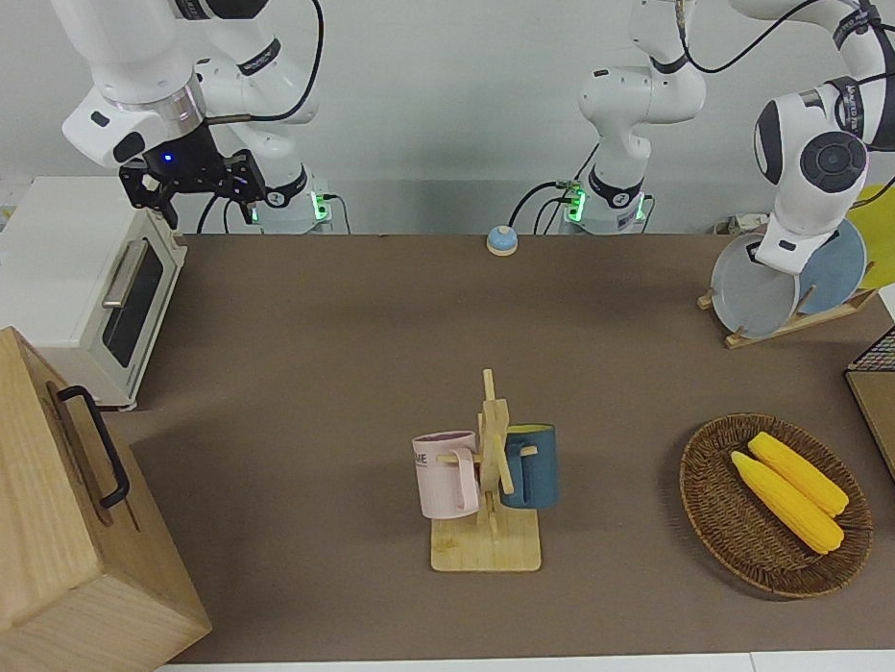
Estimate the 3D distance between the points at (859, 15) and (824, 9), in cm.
4.7
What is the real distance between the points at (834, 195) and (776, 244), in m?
0.14
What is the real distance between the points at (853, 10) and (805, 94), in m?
0.12
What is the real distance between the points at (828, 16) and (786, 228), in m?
0.28
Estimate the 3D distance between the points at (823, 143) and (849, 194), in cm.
6.9
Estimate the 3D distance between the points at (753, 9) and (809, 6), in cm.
6.7
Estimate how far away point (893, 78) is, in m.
0.71
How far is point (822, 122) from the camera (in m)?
0.72
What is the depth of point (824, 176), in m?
0.69
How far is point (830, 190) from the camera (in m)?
0.70
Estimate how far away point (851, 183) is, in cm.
69.1
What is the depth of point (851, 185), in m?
0.69
